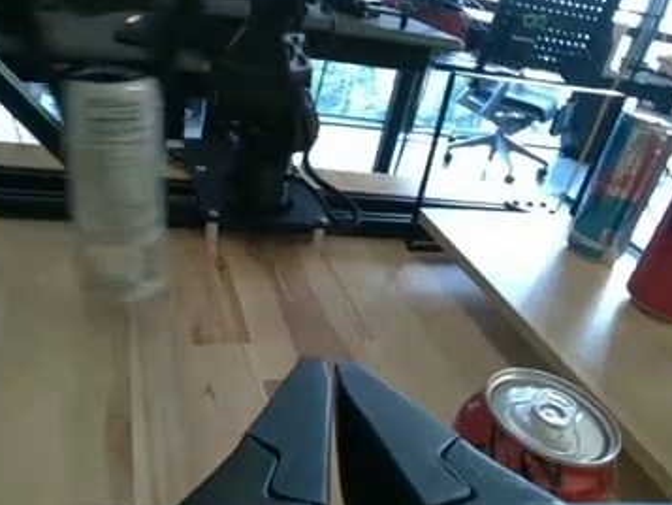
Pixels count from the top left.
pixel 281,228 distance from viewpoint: 23.4 inches
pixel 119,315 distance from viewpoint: 17.3 inches
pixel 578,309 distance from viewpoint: 20.2 inches
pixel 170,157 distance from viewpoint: 28.6 inches
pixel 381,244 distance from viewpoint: 25.4 inches
